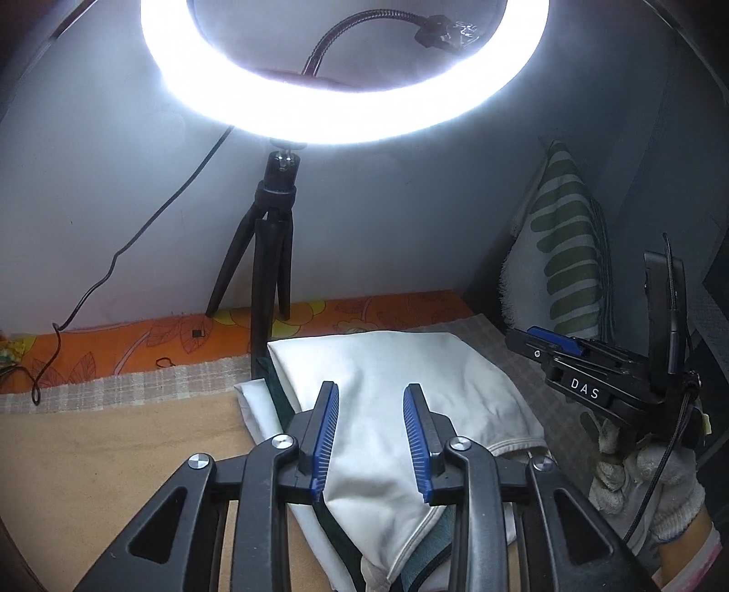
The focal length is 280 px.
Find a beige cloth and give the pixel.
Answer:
(91,455)

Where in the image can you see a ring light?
(346, 91)

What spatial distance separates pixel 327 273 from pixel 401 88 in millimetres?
264

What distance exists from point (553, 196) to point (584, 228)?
8.8cm

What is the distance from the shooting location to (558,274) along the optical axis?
1.474 feet

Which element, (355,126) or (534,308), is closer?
(355,126)

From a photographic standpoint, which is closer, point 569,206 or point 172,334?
point 172,334

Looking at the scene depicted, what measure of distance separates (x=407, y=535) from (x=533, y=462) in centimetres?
10.6

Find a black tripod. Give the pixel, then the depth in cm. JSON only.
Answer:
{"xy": [269, 254], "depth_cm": 20.7}

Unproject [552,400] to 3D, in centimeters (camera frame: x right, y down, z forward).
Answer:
(32.1, 14.9, 39.5)

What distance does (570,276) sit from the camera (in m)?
0.434

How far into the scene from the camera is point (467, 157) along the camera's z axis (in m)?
0.343

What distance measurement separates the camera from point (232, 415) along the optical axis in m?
0.208

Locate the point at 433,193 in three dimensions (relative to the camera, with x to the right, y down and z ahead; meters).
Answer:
(0.093, -0.173, 0.365)

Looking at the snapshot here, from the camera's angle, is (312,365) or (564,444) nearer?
(312,365)

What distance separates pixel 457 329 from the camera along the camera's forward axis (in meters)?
0.459

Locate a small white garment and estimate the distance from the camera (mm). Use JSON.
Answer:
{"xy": [387, 410], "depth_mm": 191}

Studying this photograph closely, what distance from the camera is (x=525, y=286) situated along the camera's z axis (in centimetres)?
48.7

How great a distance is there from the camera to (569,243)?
42.6 cm

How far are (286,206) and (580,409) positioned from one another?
585 mm

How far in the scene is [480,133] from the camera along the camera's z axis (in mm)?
318
